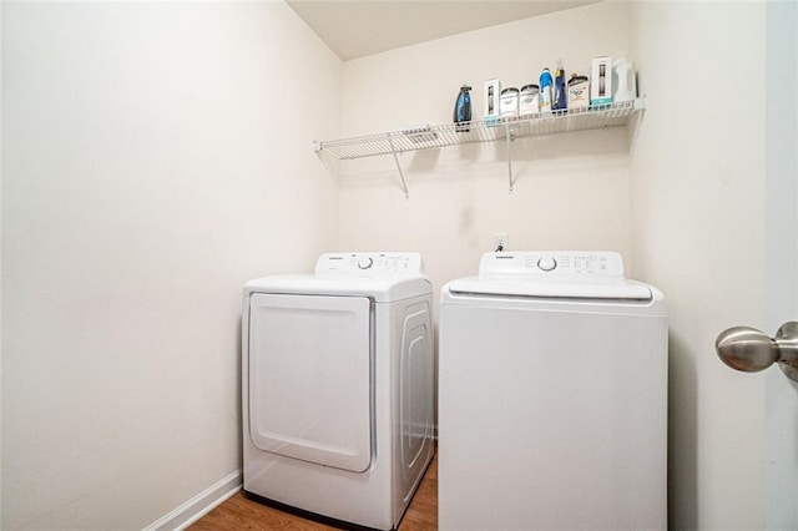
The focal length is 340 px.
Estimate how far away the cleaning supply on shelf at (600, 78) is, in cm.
153.0
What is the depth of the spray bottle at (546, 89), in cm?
164.0
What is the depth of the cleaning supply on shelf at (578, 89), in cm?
157.8
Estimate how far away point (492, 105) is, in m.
1.740
